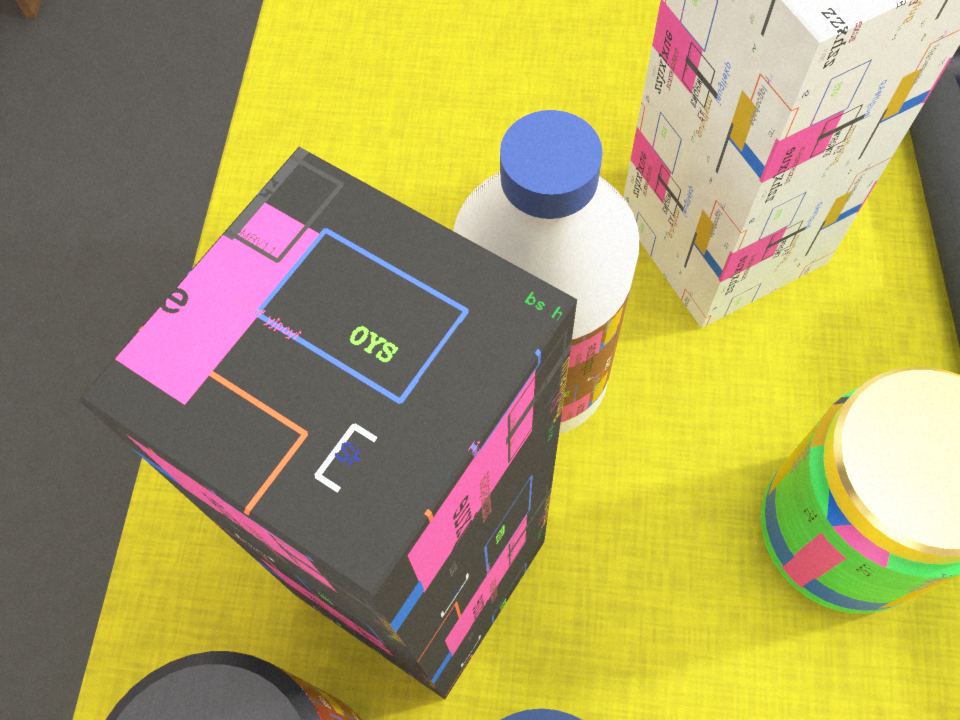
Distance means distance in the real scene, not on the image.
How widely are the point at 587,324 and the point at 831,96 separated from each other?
0.10m

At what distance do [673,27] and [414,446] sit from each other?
0.706 ft

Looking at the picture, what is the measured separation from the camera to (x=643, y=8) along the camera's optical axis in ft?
1.68

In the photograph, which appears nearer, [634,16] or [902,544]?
[902,544]

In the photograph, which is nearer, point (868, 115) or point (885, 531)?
point (885, 531)

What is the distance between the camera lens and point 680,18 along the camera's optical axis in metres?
0.33

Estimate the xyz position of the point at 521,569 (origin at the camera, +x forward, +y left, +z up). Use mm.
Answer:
(372, -16, -81)

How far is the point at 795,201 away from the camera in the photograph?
36.0 cm

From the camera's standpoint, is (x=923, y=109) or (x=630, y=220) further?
(x=923, y=109)

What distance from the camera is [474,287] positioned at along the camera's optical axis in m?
0.20

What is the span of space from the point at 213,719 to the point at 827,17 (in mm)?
256

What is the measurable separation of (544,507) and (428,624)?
3.83 inches

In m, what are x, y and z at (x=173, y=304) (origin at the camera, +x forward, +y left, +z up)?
(0.201, 0.064, 0.012)

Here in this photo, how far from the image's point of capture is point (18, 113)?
4.602 feet

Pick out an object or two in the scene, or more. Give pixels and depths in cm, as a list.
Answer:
- jar (872, 495): 30.3 cm

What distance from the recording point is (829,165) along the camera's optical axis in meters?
0.35

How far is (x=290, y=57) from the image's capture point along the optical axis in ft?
1.66

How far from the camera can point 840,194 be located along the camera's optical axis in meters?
0.38
